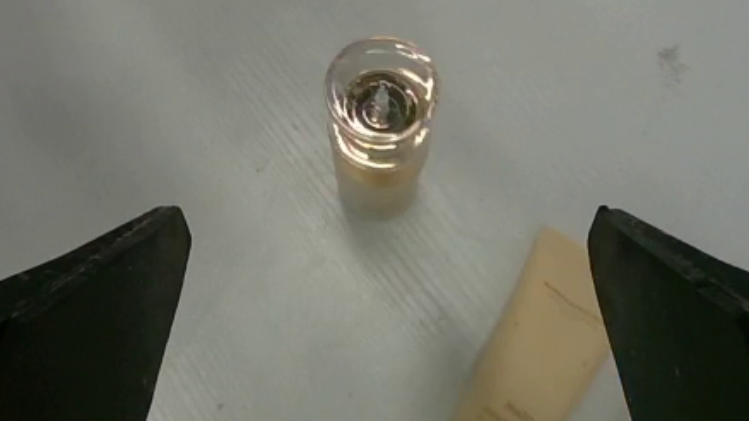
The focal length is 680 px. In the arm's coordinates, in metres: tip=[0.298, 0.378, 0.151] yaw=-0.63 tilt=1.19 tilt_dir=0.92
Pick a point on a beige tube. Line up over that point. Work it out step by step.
Beige tube: at (548, 348)
Where the gripper would land: (374, 293)
Error right in the image ≈ 0.070 m
Error up in the image ≈ -0.023 m
Image right, in the arm's axes = (cos(yaw), sin(yaw)) = (cos(-0.63), sin(-0.63)) = (0.808, -0.589)
Image up, in the arm's axes = (-sin(yaw), cos(yaw)) = (0.589, 0.808)
Move = error right × image right + error up × image up = 0.070 × (0.808, -0.589) + (-0.023) × (0.589, 0.808) = (0.043, -0.060) m
Goal = tip + move = (0.298, 0.378) + (0.043, -0.060) = (0.341, 0.318) m
Length of the move = √(0.043² + (-0.060)²) = 0.074 m
Lined up already (within 0.02 m)? 0.074 ≥ 0.02, so no
